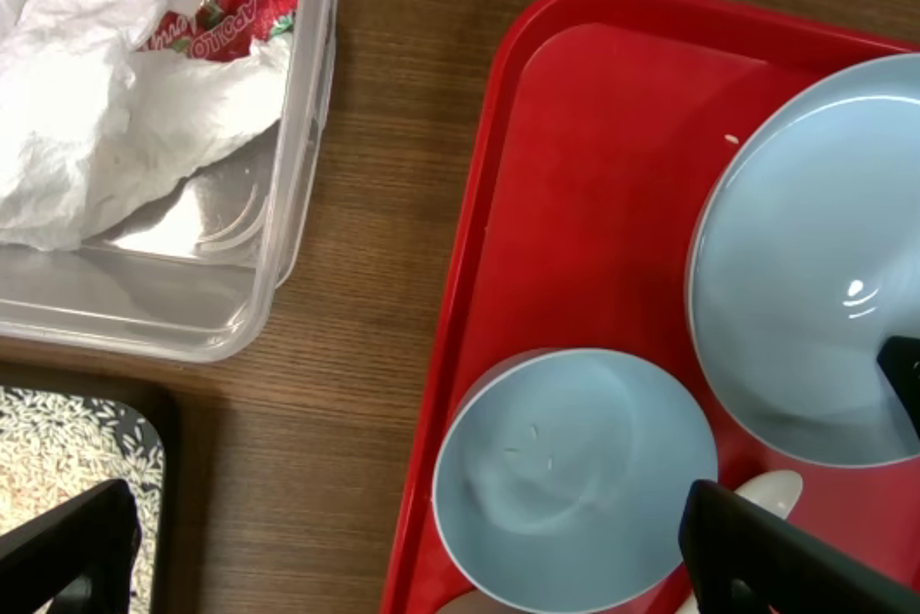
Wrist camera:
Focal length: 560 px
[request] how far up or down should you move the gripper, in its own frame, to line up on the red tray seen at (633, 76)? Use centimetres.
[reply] Go 5.7 cm up.
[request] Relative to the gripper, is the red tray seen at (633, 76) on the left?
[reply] nope
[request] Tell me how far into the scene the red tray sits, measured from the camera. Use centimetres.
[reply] The depth is 24.4 cm.
